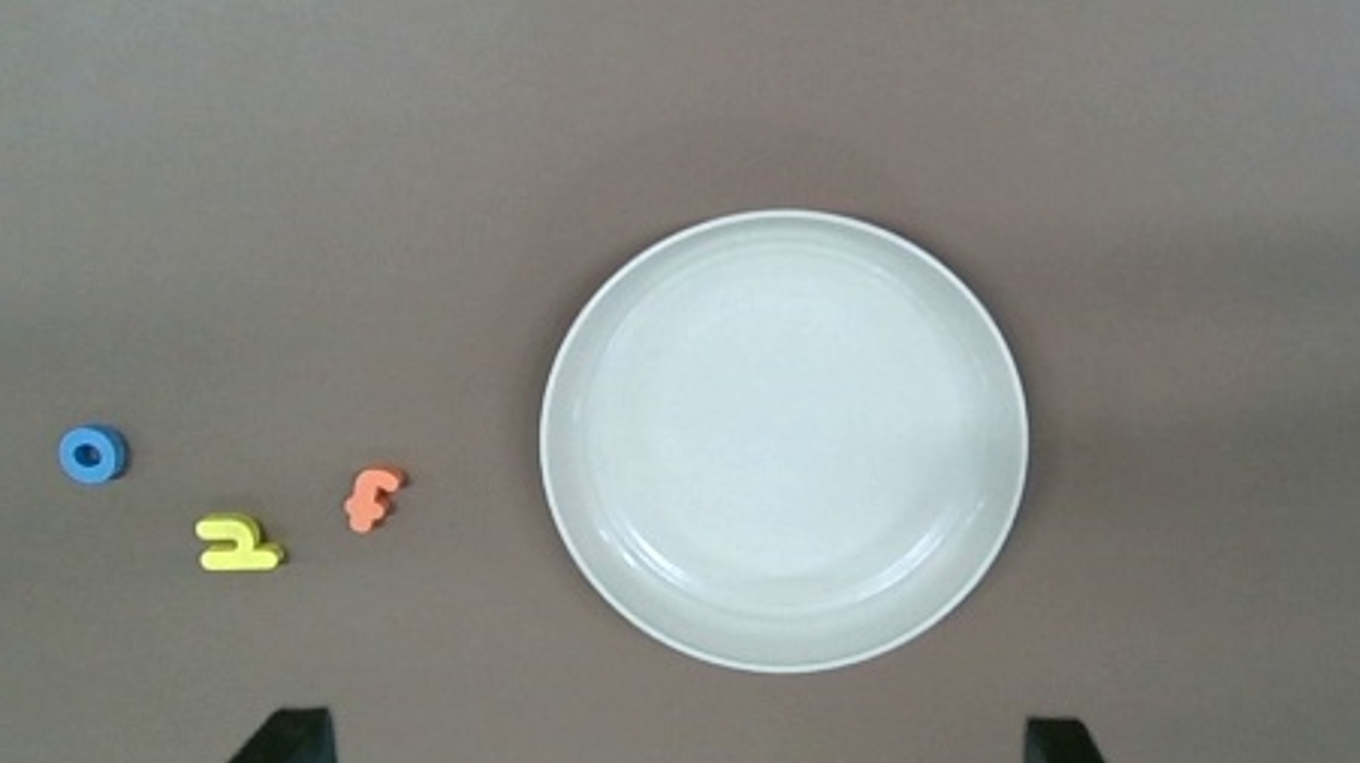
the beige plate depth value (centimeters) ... 50
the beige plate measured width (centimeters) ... 20
